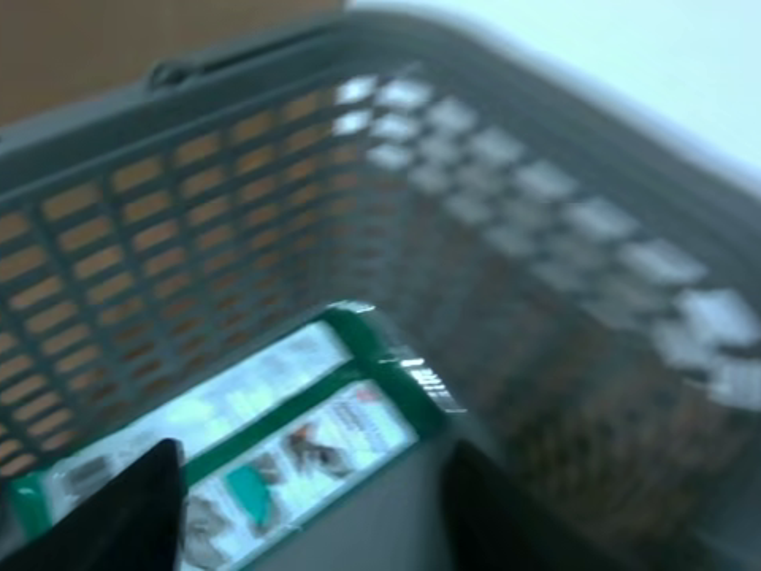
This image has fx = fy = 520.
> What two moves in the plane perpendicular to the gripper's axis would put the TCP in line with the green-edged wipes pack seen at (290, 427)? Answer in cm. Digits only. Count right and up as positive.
-1.5, -20.0
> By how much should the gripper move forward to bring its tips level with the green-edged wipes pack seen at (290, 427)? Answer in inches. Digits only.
9.4
